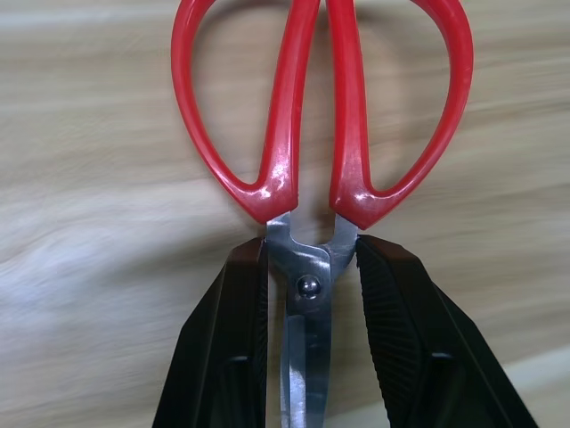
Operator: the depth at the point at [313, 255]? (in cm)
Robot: Roughly 9.9 cm from the viewpoint.
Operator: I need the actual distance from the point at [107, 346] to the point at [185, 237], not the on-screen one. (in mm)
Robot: About 37 mm.
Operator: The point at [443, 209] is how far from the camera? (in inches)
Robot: The point at [443, 209] sits about 4.4 in away.
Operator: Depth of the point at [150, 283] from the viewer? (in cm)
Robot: Depth: 10.1 cm.
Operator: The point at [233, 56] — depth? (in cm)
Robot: Maybe 11.1 cm.
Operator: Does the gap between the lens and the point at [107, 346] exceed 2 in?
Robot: yep
